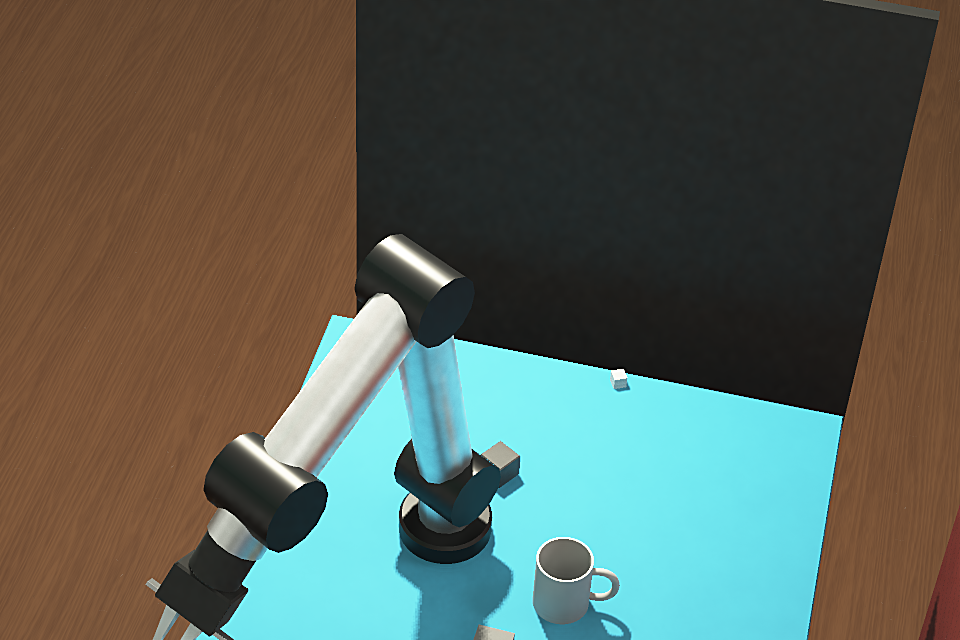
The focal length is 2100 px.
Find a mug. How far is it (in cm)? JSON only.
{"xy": [567, 580], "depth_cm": 266.9}
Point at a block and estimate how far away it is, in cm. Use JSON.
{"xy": [618, 378], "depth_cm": 302.4}
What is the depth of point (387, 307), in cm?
240.7
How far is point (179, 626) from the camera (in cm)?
376.5
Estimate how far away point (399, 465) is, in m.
2.742
